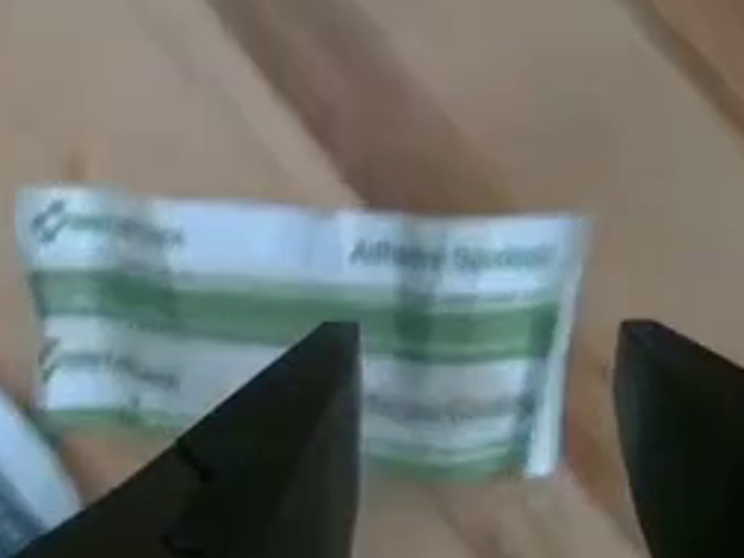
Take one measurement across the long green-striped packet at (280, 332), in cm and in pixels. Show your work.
True size ≈ 7.6 cm
Edges: (39, 318), (564, 350)
Apparent size = √((564 - 39)² + (350 - 318)²) = 526 px
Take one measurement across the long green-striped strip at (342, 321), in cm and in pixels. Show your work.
True size ≈ 7.5 cm
Edges: (38, 300), (553, 337)
Apparent size = √((553 - 38)² + (337 - 300)²) = 516 px
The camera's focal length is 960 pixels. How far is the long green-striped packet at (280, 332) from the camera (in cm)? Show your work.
Distance = focal length × true size / apparent size = 960 × 7.6 / 526 = 13.9 cm
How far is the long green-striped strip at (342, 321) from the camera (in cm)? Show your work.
Distance = focal length × true size / apparent size = 960 × 7.5 / 516 = 14.0 cm
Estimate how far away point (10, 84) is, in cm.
14.0
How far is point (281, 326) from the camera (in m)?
0.13
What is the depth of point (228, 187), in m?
0.14
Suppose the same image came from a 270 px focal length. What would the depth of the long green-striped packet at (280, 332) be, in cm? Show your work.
Distance = focal length × true size / apparent size = 270 × 7.6 / 526 = 3.9 cm
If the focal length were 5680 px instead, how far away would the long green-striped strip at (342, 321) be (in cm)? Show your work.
Distance = focal length × true size / apparent size = 5680 × 7.5 / 516 = 82.6 cm
